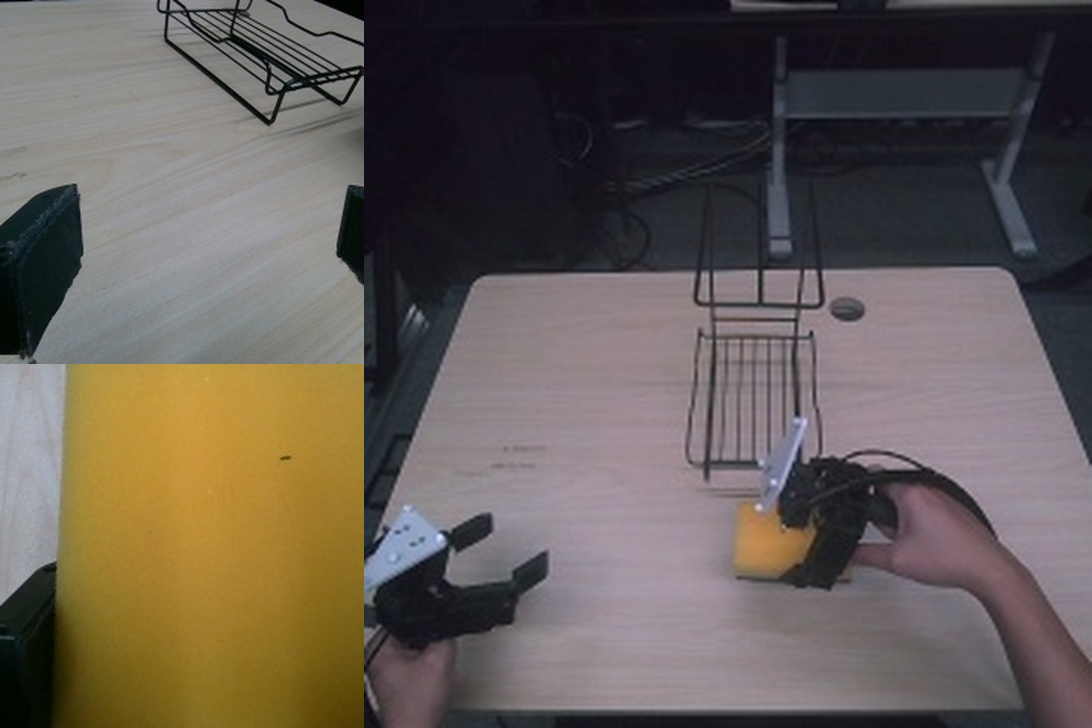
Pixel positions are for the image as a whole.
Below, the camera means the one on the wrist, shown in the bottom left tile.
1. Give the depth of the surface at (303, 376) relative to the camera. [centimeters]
6.6 cm
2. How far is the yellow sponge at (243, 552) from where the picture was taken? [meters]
0.063 m
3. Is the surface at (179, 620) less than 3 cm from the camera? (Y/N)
N
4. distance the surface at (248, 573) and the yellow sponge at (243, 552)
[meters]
0.003 m
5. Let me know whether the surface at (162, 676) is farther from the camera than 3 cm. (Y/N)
Y
